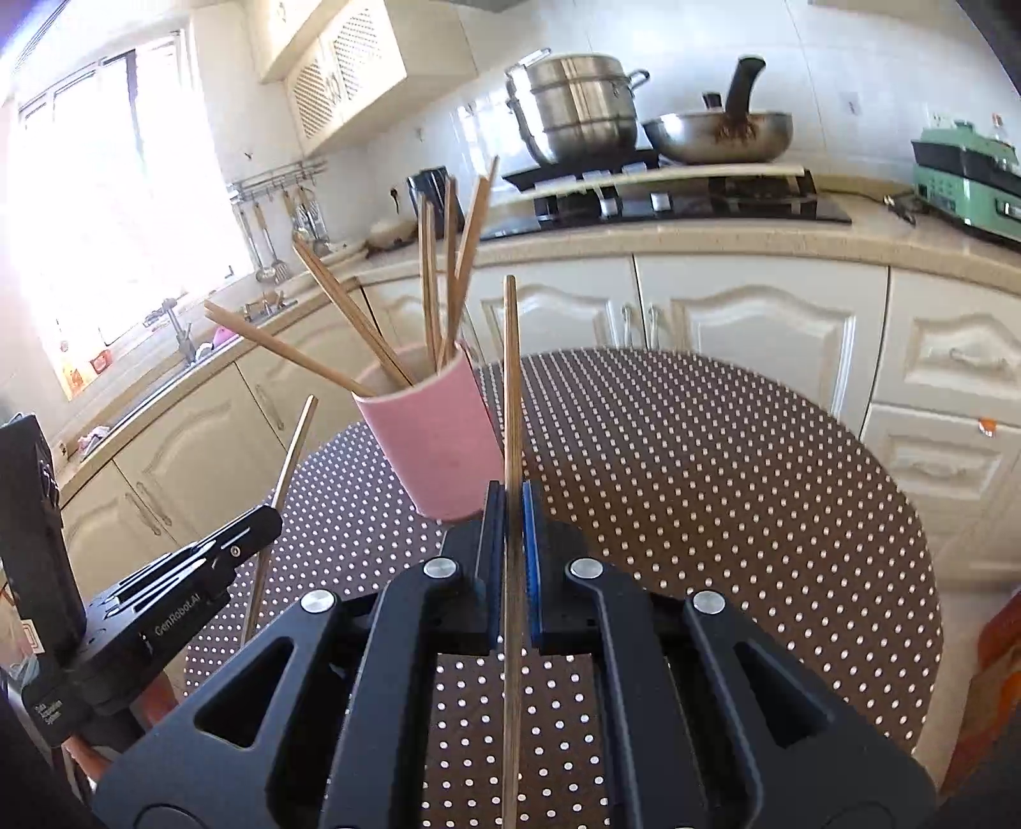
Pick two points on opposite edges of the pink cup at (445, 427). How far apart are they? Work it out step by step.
Real span: about 7.7 cm
Opposite edges: (386, 457), (485, 408)
Span in the image = sqrt((485 - 386)^2 + (457 - 408)^2) = 110 px
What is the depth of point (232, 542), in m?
0.138
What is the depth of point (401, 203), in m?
1.587
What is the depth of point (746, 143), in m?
0.483
